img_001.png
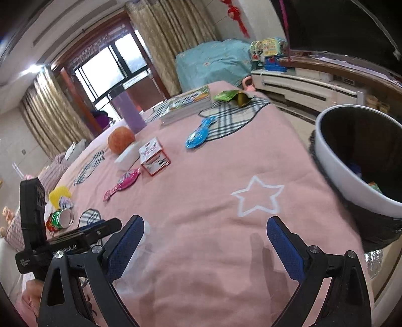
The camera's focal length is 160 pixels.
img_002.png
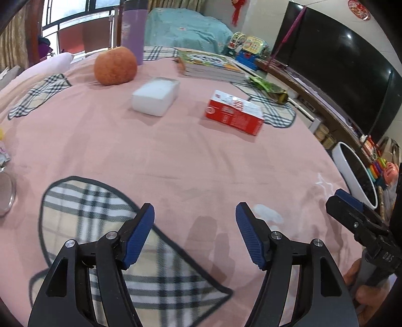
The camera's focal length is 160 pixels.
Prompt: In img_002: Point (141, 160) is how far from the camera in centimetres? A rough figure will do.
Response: 16 cm

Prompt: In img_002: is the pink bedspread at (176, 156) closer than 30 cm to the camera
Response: yes

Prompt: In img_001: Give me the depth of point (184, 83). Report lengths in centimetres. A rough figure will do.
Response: 194 cm

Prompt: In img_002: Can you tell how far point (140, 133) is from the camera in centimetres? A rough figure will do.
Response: 18 cm

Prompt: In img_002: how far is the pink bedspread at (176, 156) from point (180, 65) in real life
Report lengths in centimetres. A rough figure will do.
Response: 32 cm

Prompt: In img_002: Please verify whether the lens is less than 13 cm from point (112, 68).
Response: no

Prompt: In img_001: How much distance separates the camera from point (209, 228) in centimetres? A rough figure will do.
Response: 15 cm

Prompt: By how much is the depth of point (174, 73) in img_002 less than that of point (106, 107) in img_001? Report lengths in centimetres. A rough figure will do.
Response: 275 cm

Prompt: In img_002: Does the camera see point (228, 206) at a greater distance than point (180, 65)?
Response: no

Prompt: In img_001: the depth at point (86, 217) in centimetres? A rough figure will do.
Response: 26 cm

